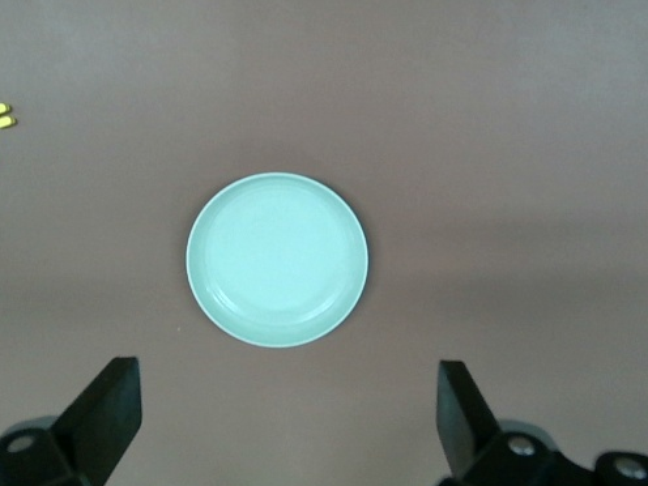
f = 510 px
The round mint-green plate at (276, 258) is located 41.4 cm from the end effector's fingertips.
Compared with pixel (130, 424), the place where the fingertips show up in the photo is higher.
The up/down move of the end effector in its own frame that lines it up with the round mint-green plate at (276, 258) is 6.7 cm down.
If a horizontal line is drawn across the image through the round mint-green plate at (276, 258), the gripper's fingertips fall below it.
